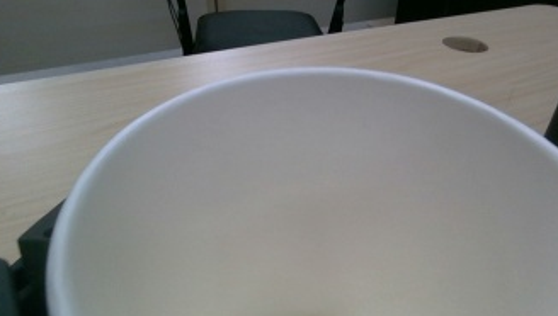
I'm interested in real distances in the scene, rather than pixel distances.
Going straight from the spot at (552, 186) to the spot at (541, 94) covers 12.2 in.
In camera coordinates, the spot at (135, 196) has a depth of 3.0 in.
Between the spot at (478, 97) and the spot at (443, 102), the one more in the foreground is the spot at (443, 102).
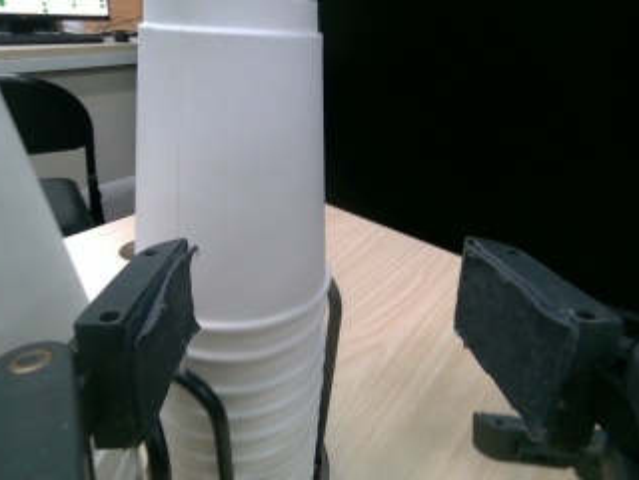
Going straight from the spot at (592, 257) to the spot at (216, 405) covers 44.8 in.
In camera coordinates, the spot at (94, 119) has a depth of 58.5 in.
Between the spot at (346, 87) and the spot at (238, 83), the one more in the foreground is the spot at (238, 83).
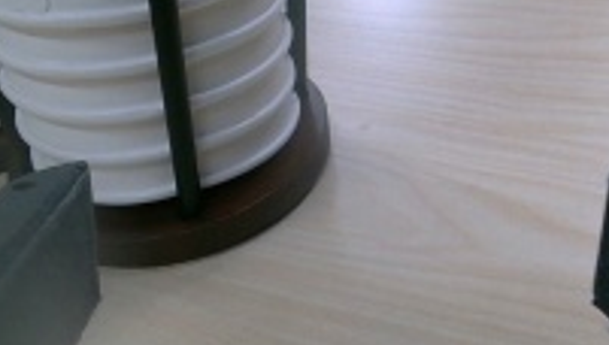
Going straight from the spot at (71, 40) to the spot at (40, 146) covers 1.6 in.
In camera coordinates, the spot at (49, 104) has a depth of 6.8 in.
